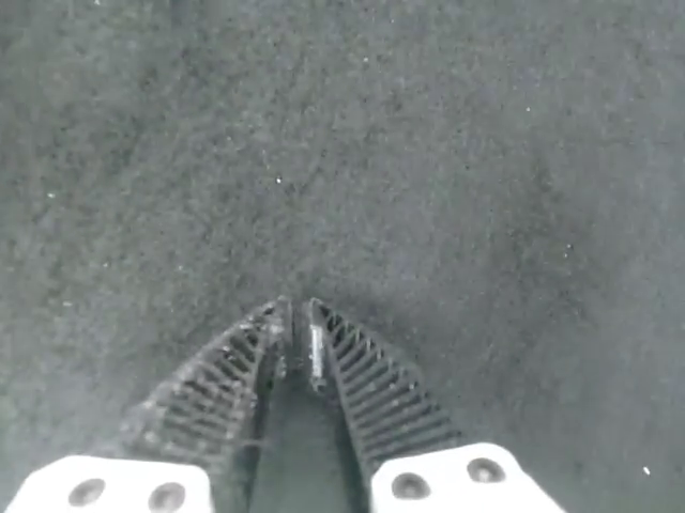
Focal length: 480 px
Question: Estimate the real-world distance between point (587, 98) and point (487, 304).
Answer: about 7.6 centimetres

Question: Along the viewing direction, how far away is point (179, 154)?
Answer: about 13.2 centimetres

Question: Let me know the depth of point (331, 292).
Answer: about 14.0 centimetres

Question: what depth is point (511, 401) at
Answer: about 14.9 centimetres

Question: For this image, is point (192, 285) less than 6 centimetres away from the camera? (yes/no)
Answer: no

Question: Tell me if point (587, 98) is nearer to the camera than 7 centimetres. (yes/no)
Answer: no

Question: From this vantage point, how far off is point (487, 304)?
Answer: about 14.9 centimetres

